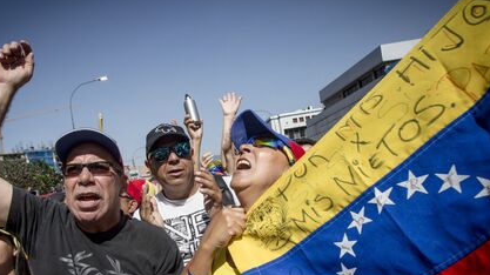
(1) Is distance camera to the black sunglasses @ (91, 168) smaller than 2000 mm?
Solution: Yes
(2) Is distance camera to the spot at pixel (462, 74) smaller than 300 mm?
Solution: No
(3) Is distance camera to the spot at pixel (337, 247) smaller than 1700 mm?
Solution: Yes
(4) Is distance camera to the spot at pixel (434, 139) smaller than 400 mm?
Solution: No
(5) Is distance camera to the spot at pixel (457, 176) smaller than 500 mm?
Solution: No
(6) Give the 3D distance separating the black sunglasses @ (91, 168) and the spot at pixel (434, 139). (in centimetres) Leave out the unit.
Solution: 85.0
